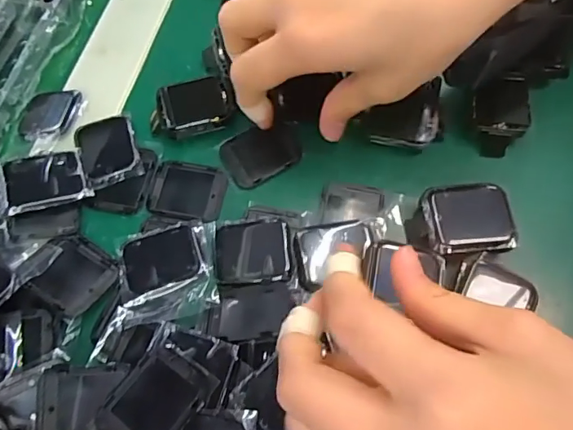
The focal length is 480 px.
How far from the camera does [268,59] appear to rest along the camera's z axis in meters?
0.211

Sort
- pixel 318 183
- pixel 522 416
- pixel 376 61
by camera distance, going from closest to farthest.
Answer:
pixel 522 416 → pixel 376 61 → pixel 318 183

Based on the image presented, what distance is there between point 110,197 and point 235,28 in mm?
110

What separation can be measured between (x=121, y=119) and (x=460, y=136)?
0.636ft

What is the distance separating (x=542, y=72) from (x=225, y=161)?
0.621ft

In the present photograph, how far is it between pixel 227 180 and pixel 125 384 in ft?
0.372

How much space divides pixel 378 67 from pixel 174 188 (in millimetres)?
126

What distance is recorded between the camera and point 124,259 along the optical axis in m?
0.237

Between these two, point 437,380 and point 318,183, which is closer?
point 437,380

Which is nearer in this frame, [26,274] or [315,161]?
[26,274]

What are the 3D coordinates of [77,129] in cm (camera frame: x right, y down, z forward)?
(-12.0, -4.9, 27.1)

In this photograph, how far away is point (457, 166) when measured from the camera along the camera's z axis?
27.5cm

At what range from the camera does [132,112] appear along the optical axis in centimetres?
27.7

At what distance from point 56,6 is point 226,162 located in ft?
0.512

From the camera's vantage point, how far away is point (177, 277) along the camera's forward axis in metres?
0.234

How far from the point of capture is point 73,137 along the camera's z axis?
0.880ft

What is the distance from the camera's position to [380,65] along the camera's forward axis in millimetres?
201

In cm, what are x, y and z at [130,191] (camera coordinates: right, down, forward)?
(-8.5, -1.3, 25.7)

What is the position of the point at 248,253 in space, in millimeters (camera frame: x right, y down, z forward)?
(-19, 19, 239)

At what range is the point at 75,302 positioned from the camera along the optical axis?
0.224 metres

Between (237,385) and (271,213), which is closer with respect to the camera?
(237,385)

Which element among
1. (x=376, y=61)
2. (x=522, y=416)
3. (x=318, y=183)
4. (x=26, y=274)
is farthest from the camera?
(x=318, y=183)

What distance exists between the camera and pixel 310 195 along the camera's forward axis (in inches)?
10.42
